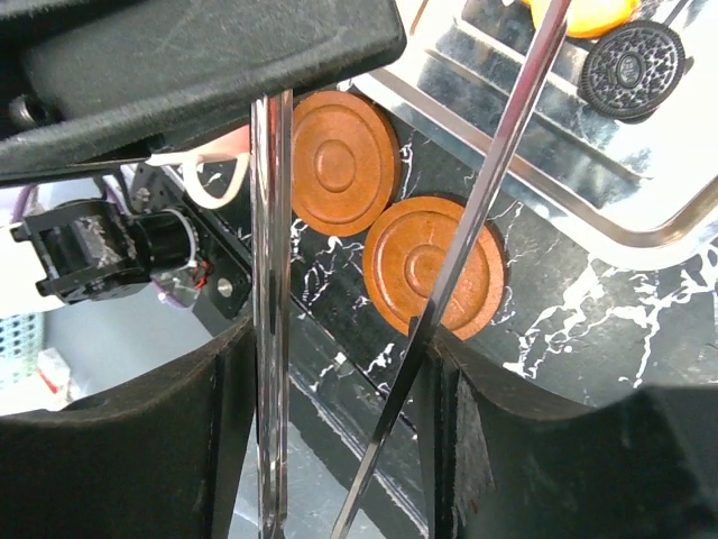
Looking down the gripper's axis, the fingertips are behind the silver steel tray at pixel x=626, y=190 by 0.11 m.
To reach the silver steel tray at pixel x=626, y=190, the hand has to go right.
